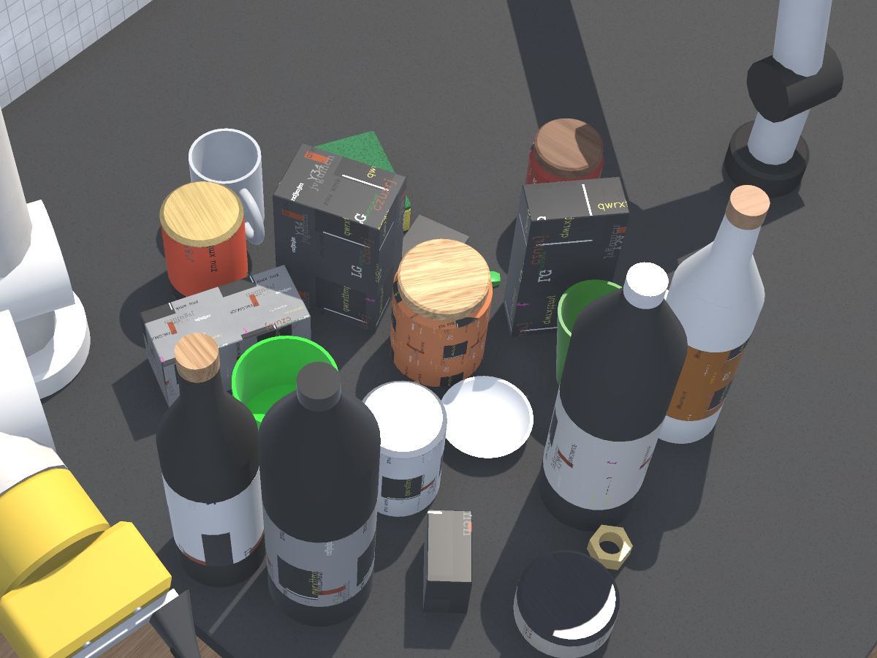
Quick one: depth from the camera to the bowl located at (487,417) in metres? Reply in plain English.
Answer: The bowl located at (487,417) sits about 1.39 meters away.
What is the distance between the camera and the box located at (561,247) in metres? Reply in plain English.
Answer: 1.34 meters or so.
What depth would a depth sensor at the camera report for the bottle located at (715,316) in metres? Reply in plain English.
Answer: Estimated at 1.24 meters.
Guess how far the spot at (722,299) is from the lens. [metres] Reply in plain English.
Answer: 1.23 meters, roughly.
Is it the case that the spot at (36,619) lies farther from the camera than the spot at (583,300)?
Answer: no
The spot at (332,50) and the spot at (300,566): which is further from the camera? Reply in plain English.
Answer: The spot at (332,50), it's more distant.
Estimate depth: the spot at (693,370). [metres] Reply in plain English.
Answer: It's 1.30 meters away.
